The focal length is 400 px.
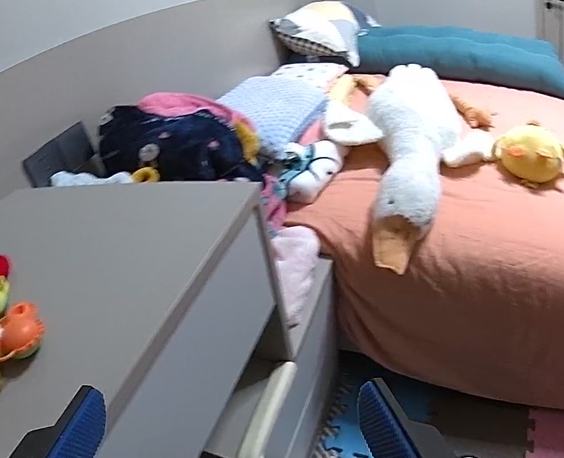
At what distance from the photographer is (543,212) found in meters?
0.797

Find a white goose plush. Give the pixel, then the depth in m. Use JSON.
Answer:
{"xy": [410, 162], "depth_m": 0.837}

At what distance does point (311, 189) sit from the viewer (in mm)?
893

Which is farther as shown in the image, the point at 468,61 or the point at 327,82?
the point at 468,61

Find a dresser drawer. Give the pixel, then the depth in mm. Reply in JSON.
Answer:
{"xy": [178, 389], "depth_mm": 313}

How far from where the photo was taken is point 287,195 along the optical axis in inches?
34.78

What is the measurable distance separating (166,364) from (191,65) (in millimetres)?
1062

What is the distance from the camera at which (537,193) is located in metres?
0.860

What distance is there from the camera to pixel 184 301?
12.45 inches

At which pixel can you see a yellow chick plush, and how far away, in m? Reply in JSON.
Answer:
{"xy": [533, 155], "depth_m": 0.865}

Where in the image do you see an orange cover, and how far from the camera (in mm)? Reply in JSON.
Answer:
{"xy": [552, 271], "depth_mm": 681}

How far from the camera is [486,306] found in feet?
2.413

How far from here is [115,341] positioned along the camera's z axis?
0.916 feet

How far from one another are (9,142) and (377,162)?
877mm

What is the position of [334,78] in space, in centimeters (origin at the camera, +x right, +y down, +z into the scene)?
(22.6, -61.7, 153.4)

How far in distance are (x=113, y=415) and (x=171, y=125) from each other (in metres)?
0.580

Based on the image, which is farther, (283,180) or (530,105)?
(530,105)

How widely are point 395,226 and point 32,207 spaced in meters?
0.644

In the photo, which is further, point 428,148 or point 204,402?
point 428,148

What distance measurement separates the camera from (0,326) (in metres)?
0.267

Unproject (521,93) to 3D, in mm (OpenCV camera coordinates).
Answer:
(1073, -634, 1460)
